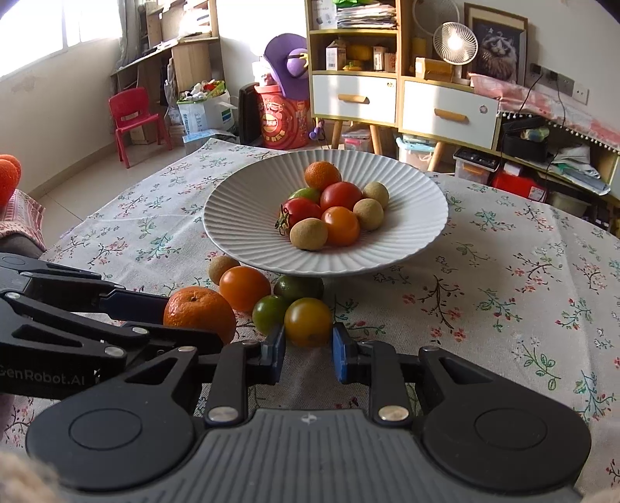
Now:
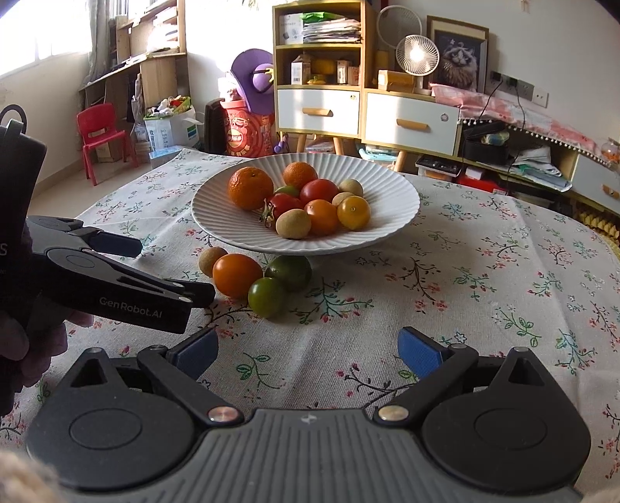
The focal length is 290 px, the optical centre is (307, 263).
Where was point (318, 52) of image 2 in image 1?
[353, 38]
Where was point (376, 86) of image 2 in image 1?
[413, 74]
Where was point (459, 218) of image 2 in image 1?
[492, 229]
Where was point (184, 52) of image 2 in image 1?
[217, 37]
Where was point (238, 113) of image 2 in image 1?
[272, 98]
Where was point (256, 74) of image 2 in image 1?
[290, 59]
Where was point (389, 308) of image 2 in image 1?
[402, 336]
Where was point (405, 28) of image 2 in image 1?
[442, 14]
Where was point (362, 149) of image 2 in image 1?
[400, 138]
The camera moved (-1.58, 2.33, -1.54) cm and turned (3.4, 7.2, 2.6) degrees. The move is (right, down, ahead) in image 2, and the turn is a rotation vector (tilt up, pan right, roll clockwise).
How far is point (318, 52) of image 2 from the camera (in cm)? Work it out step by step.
In image 1: (353, 38)
Lens distortion: too large to triangulate
Estimated depth ≈ 102.4 cm
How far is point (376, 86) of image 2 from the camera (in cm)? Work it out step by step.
In image 1: (413, 74)
Lens distortion: too large to triangulate
Estimated depth ≈ 97.8 cm
